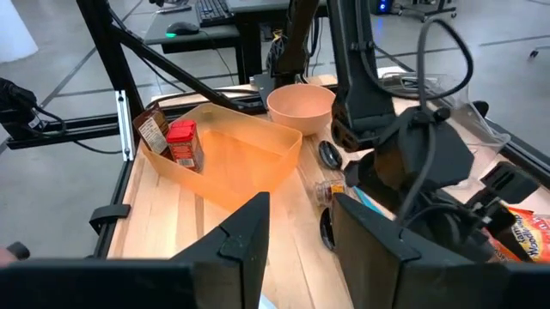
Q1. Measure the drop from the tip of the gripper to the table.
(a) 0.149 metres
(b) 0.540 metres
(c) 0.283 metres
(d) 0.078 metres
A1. (c)

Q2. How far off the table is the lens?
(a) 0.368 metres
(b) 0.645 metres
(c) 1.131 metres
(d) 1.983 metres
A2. (a)

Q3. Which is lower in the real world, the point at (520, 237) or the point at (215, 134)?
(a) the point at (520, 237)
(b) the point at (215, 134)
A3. (b)

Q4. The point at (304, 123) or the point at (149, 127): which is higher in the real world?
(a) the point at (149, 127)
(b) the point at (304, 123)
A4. (a)

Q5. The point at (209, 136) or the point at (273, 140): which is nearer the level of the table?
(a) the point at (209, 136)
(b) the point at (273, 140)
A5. (a)

